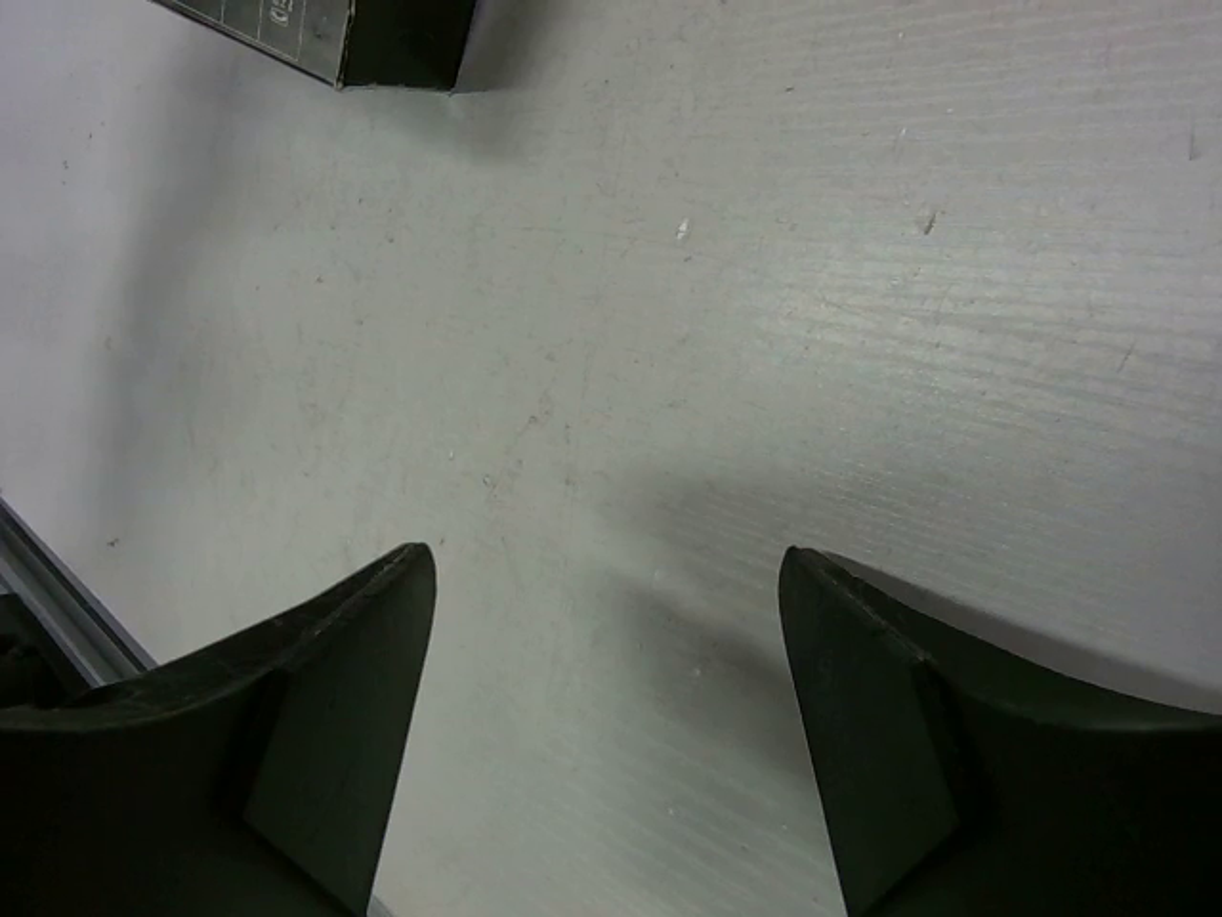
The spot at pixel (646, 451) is 0.0 cm above the table.
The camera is 14.2 cm above the table.
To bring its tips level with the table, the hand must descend 2.7 cm.
